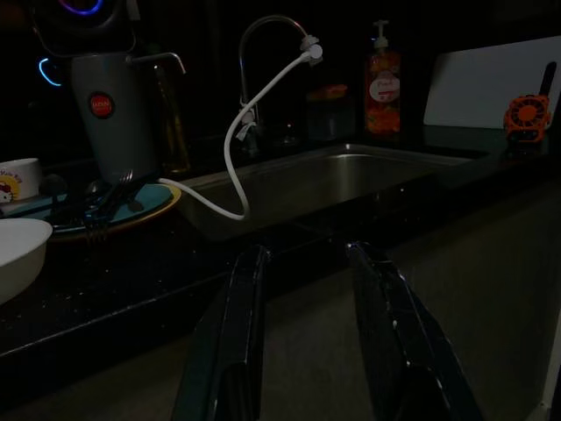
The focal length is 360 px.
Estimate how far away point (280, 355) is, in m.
0.414
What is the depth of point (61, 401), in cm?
30.3
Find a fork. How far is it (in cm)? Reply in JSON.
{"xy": [98, 218], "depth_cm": 44.2}
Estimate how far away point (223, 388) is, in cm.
6.2
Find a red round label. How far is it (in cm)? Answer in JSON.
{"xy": [102, 107], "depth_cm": 62.1}
